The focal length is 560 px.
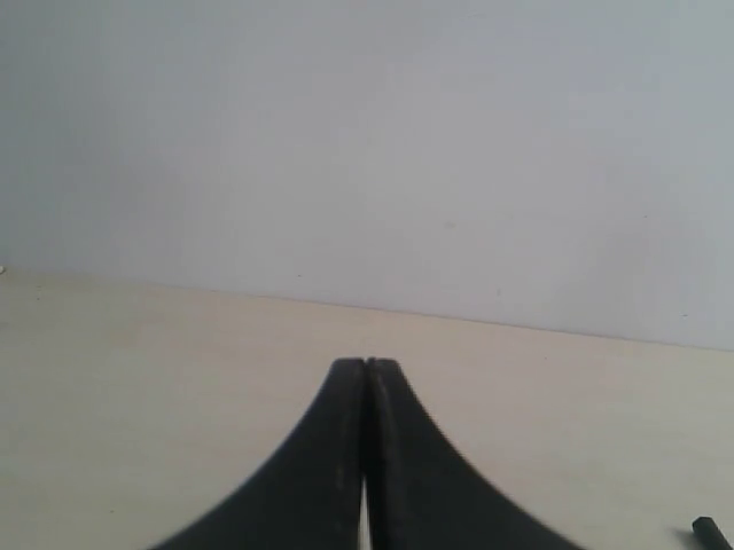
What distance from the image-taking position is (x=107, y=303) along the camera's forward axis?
24.95 inches

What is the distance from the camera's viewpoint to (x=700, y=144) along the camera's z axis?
631 millimetres

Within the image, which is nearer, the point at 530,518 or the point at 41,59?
the point at 530,518

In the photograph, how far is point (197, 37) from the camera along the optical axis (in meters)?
0.578

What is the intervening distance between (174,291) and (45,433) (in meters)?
0.267

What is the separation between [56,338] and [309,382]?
24.9cm

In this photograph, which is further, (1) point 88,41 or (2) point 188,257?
(2) point 188,257

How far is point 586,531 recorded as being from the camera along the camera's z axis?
408 mm

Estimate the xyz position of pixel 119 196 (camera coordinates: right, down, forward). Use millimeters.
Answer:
(-278, -60, 645)

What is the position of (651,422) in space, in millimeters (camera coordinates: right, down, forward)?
(279, 168, 555)

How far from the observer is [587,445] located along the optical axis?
1.661 feet

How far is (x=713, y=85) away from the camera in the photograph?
60.4 centimetres

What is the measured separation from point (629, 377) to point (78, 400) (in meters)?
0.556

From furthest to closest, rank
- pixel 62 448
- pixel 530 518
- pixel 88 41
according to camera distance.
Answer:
1. pixel 88 41
2. pixel 62 448
3. pixel 530 518

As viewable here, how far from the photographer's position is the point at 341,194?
64.6 cm

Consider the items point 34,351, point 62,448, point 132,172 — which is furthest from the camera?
point 132,172

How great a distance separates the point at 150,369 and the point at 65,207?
0.248 meters

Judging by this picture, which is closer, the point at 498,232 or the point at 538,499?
the point at 538,499

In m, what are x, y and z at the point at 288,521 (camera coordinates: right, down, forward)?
(-0.008, 0.030, 0.063)

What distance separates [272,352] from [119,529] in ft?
0.794

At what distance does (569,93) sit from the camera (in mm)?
604

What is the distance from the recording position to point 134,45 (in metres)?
0.580
